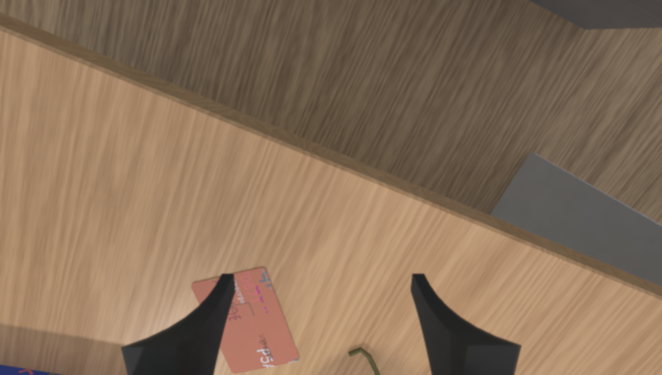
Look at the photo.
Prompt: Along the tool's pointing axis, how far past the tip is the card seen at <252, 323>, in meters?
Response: 0.103 meters or so.

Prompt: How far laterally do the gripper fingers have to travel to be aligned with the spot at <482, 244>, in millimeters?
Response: Best guess: 105 millimeters to the right.

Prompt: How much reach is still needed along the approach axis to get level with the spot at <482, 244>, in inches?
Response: Approx. 4.0 inches.

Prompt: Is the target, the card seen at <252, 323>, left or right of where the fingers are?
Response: Left!

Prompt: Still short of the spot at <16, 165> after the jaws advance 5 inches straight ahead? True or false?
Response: False.

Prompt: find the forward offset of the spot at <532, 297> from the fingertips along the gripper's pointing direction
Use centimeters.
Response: Close to 10.2 centimeters.

